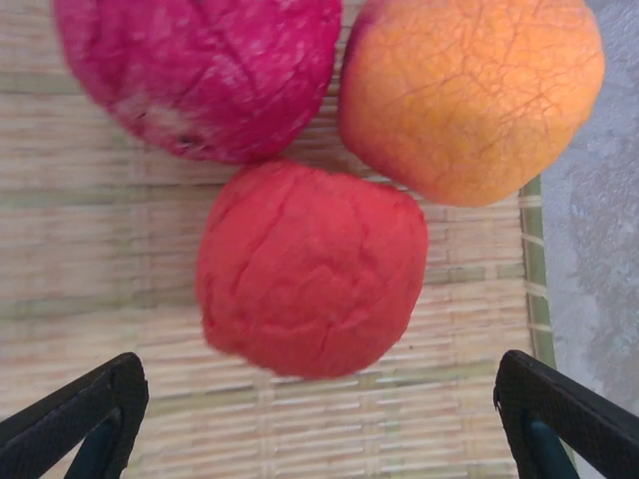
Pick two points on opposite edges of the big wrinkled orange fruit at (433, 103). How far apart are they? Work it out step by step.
Physical size ≈ 5.5 cm
Endpoints: (339, 103), (593, 103)
Apparent size = 593 − 339 = 254 px
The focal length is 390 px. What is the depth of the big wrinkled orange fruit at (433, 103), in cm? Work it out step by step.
Depth = focal length × physical size ÷ apparent size = 390 × 5.5 ÷ 254 = 8.4 cm
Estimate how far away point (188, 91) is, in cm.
7.3
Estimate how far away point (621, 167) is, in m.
0.16
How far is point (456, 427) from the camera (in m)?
0.14
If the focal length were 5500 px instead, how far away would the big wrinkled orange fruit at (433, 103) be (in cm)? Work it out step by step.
Depth = focal length × physical size ÷ apparent size = 5500 × 5.5 ÷ 254 = 119.1 cm
